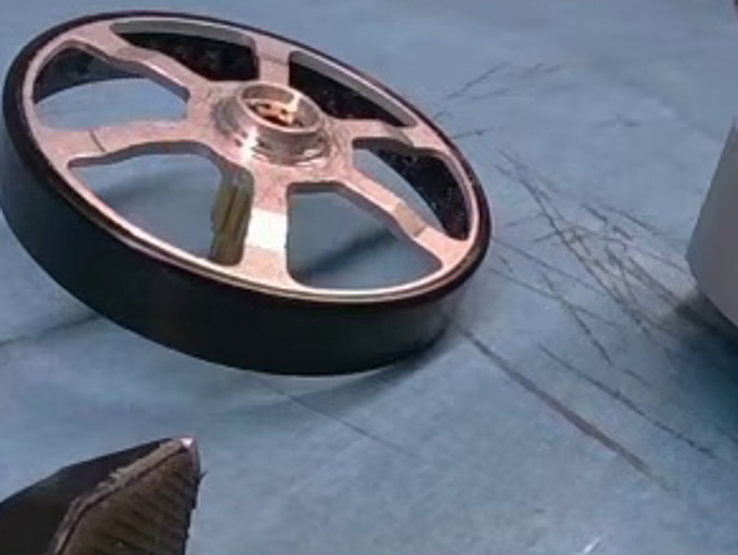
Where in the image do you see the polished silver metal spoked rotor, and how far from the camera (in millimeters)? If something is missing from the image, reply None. (249, 188), 165 mm
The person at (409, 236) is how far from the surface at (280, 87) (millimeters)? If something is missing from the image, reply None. None
